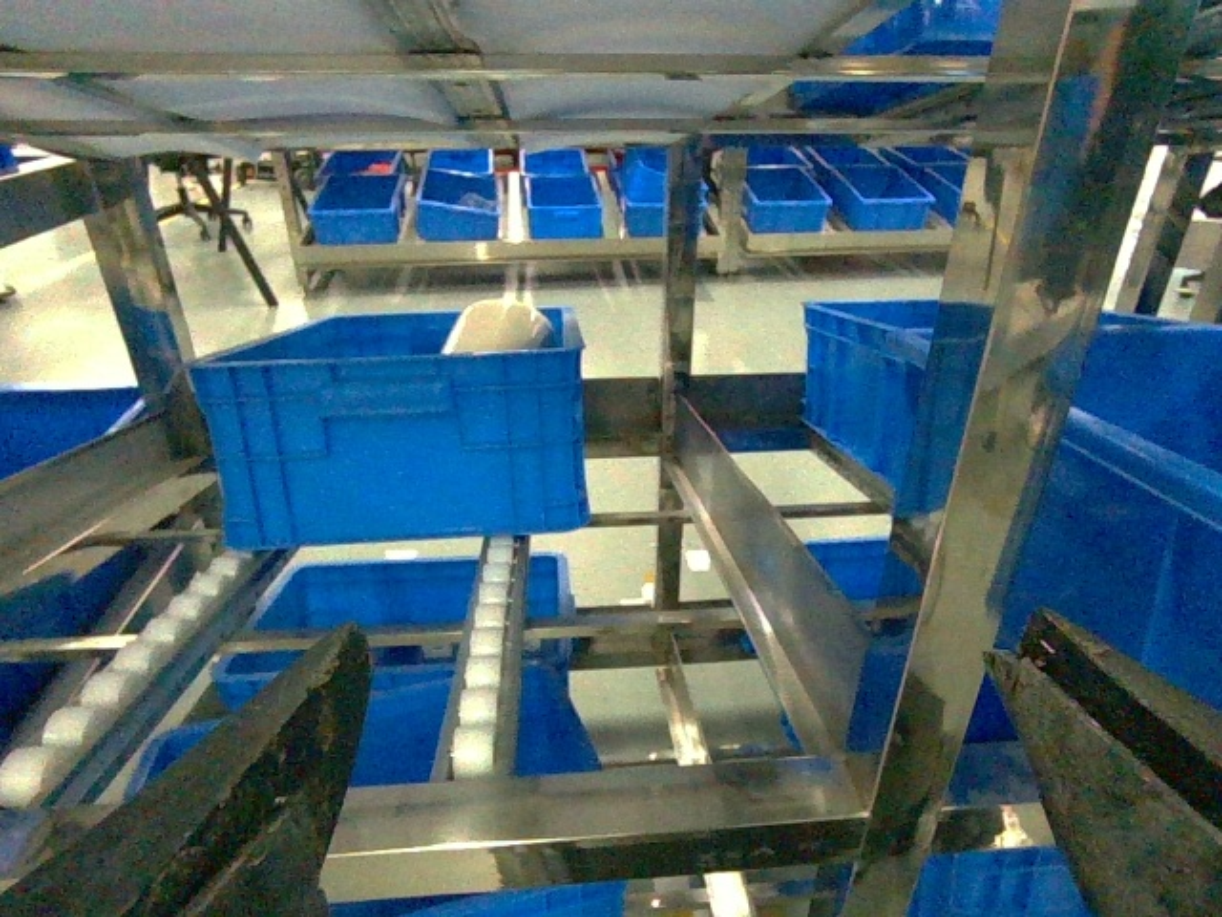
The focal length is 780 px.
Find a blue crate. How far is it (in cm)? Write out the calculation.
Pixel: (392, 430)
Edge pixels: (210, 438), (582, 416)
Apparent size = sqrt((582 - 210)^2 + (438 - 416)^2) = 373 px
Physical size ≈ 30.2 cm
Depth = focal length * physical size / apparent size = 780 * 30.2 / 373 = 63.2 cm
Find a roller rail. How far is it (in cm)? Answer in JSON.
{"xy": [487, 652], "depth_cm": 52.6}
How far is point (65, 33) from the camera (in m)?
0.365
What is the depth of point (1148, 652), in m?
0.355
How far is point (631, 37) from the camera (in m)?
0.400
